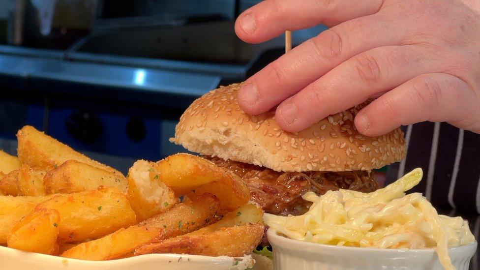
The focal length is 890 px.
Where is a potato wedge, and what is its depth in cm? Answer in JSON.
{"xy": [149, 231], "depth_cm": 34.5}
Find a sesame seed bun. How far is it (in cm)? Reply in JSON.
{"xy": [281, 145], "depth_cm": 44.4}
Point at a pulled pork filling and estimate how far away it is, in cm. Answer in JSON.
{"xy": [294, 184], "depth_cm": 45.6}
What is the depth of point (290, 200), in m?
0.451
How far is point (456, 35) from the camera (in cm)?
45.2
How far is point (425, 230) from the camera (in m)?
0.356
